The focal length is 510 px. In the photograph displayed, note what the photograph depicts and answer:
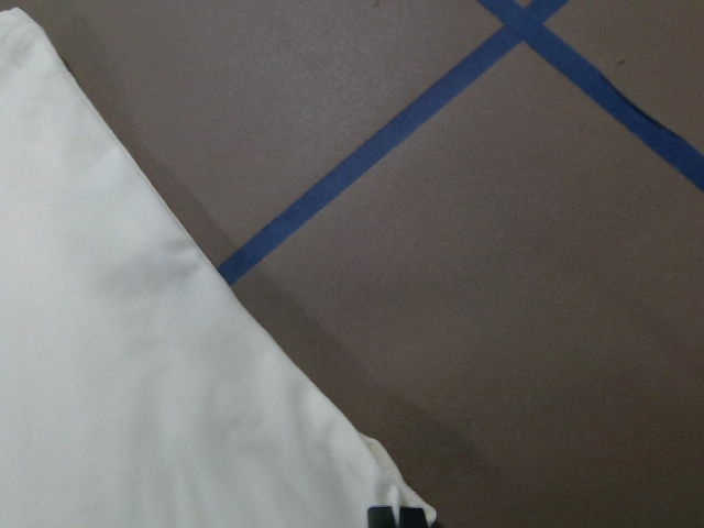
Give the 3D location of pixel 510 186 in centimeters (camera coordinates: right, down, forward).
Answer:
(5.8, -2.8, 18.6)

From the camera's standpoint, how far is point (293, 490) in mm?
170

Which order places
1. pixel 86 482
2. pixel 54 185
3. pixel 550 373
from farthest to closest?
pixel 54 185
pixel 86 482
pixel 550 373

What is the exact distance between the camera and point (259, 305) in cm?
19.6

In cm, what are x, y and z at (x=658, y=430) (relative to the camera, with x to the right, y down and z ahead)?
(9.5, 5.2, 15.8)

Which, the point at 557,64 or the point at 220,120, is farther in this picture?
the point at 220,120

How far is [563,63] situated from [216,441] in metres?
0.190

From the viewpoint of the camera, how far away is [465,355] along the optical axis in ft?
0.576

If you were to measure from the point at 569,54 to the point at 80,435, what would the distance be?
23.6 centimetres

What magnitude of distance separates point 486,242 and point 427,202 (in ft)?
0.087

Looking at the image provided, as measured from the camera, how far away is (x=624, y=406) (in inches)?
6.36

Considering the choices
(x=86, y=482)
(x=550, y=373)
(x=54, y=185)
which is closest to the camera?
(x=550, y=373)

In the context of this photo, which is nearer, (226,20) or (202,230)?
(202,230)

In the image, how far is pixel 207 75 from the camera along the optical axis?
228 millimetres

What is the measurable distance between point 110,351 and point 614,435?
0.182m

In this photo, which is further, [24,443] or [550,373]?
[24,443]

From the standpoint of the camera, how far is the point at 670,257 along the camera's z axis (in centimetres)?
16.9

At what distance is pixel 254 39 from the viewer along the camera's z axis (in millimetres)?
227

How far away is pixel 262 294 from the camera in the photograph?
0.197m

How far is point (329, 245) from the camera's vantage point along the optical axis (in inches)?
7.71

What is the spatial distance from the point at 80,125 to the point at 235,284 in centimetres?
10.6

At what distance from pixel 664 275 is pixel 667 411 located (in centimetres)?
4.4

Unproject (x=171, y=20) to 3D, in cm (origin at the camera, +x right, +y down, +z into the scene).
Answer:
(-8.6, -11.5, 24.1)
